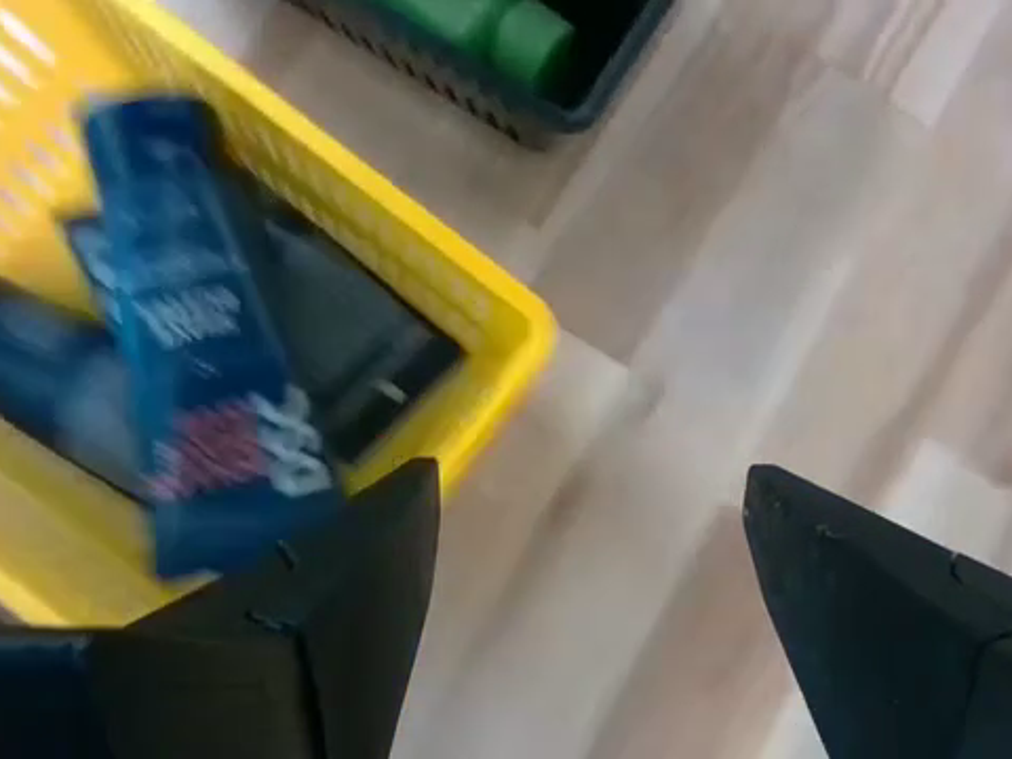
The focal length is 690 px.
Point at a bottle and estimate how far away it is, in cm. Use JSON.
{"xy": [17, 351], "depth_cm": 17.2}
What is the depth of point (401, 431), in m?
0.187
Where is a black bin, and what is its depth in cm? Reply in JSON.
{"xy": [534, 117], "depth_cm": 15.9}
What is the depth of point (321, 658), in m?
0.062
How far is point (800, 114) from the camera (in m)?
0.215
